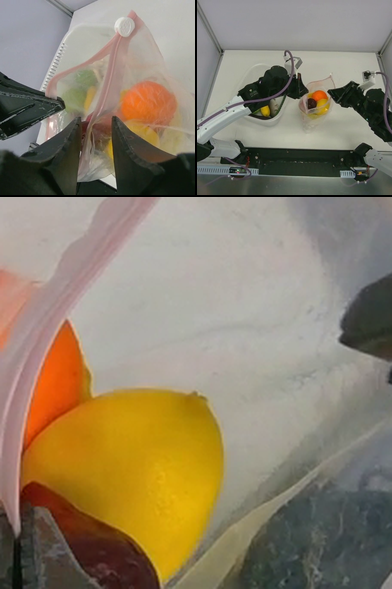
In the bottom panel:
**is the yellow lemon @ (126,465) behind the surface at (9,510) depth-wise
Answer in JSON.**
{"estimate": true}

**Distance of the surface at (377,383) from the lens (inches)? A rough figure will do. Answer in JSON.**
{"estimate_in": 8}

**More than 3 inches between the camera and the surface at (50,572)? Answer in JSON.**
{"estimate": true}

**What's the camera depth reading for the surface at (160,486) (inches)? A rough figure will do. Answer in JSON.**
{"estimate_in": 9}

